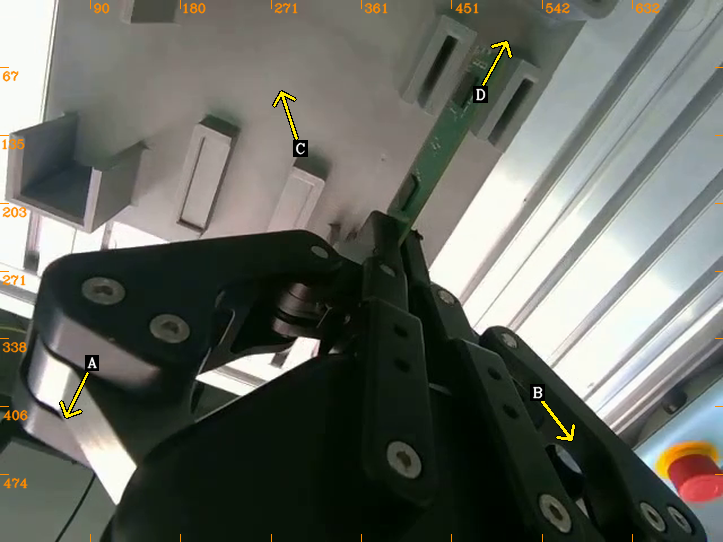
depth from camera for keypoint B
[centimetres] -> ~9.9cm
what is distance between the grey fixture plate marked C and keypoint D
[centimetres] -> ~10.1cm
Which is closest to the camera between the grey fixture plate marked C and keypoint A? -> keypoint A
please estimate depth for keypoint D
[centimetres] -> ~19.2cm
